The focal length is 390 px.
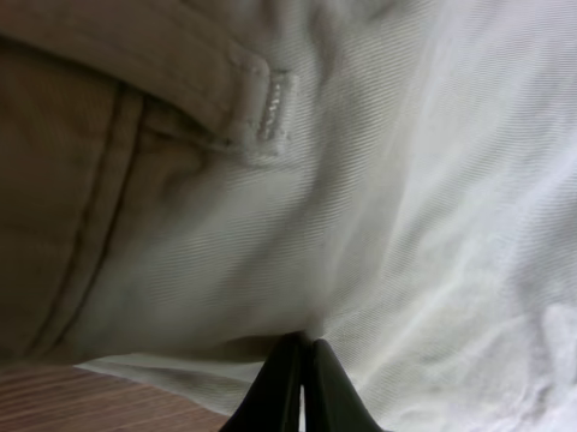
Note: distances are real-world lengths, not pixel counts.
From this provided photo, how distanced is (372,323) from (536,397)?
0.264 feet

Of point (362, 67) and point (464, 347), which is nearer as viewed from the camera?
point (362, 67)

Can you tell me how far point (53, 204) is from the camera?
89 millimetres

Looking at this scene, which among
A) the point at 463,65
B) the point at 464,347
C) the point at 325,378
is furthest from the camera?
the point at 464,347

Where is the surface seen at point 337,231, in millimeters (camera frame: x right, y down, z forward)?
(12, 4, 96)

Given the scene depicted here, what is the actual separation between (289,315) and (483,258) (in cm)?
6.2

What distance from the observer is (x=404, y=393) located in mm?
131

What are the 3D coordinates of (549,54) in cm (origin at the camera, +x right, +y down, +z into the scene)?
(6.3, -3.9, 9.0)

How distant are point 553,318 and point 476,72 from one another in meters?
0.09

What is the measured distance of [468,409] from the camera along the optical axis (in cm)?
13.9

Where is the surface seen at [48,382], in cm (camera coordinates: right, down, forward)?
(-7.8, 5.4, 13.0)

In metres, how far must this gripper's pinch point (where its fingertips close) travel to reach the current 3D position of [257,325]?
0.02

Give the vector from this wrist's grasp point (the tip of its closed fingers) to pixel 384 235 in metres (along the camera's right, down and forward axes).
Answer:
(0.022, -0.029, 0.008)

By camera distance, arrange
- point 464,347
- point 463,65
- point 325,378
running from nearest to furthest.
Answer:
point 325,378, point 463,65, point 464,347

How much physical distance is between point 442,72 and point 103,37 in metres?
0.07

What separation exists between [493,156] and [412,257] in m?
0.04

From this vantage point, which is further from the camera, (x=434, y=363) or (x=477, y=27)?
(x=434, y=363)

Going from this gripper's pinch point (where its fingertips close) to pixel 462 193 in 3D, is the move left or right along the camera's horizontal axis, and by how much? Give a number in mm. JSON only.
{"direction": "right", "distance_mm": 44}

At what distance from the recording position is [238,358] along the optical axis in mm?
109

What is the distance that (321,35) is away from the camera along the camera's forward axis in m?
0.08

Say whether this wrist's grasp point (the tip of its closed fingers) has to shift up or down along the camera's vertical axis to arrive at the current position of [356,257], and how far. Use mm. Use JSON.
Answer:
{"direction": "up", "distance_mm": 23}

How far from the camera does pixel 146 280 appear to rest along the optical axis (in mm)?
96

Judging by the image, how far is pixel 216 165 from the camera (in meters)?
0.09

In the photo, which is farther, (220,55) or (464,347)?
(464,347)

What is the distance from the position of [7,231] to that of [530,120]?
130 millimetres

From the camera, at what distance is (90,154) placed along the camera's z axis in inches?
3.40

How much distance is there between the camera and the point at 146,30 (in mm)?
79
